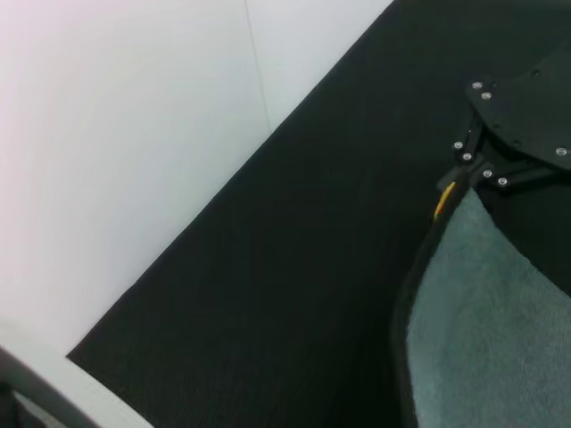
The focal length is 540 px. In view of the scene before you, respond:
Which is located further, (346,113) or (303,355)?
(346,113)

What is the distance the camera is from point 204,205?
0.567 meters

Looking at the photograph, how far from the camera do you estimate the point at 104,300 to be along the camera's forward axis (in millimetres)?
475

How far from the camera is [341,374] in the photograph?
0.393 metres

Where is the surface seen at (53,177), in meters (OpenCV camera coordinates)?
(-0.165, -0.028, 0.400)

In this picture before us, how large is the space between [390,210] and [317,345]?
0.535 ft

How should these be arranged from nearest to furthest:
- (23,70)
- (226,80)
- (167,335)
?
(23,70)
(167,335)
(226,80)

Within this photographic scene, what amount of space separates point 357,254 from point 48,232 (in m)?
0.251

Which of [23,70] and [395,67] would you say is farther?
[395,67]

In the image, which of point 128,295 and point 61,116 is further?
point 128,295

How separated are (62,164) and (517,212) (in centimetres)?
38.4

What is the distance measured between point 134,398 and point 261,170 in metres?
0.279

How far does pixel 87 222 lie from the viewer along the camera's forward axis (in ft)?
1.437

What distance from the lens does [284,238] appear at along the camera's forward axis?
50.9cm

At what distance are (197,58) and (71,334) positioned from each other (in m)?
0.267

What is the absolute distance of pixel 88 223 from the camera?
439 mm

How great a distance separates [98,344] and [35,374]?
29.0 centimetres

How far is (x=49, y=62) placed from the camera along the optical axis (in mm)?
376

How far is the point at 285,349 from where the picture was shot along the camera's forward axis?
1.363 ft

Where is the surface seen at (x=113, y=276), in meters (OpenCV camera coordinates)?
(-0.145, 0.053, 0.477)

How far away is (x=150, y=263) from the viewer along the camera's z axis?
1.685ft

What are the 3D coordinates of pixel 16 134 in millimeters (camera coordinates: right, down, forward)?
(-175, -55, 366)

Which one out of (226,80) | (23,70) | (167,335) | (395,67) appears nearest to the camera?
(23,70)
